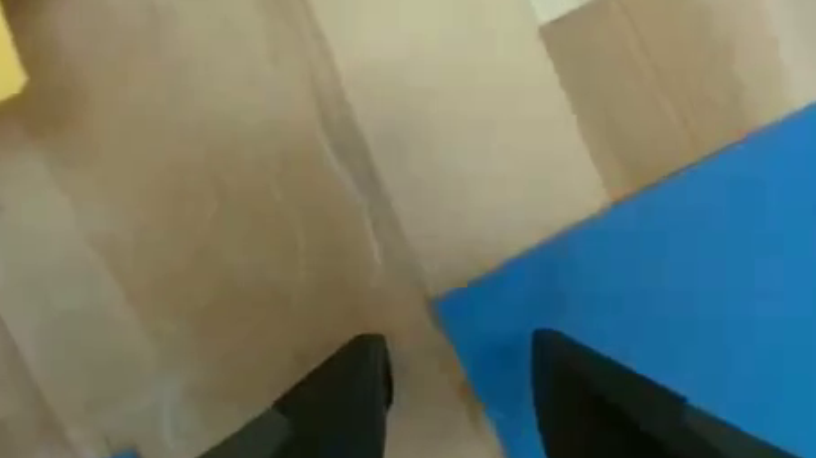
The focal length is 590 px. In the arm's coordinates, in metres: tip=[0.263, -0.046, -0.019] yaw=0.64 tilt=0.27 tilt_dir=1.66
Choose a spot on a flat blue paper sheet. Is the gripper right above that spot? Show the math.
Flat blue paper sheet: at (770, 250)
Where the gripper would land: (463, 367)
Gap right in the image ≈ 0.057 m
Gap up in the image ≈ 0.021 m
Image right, in the arm's axes = (cos(yaw), sin(yaw)) = (cos(0.64), sin(0.64)) = (0.802, 0.597)
Image up, in the arm's axes = (-sin(yaw), cos(yaw)) = (-0.597, 0.802)
Move = gap right · image right + gap up · image up = 0.057 · (0.802, 0.597) + 0.021 · (-0.597, 0.802) = (0.033, 0.051) m
Goal = tip + move = (0.263, -0.046) + (0.033, 0.051) = (0.296, 0.005) m
Length of the move = √(0.033² + 0.051²) = 0.061 m
Lined up (within 0.02 m)? 0.061 ≥ 0.02, so no
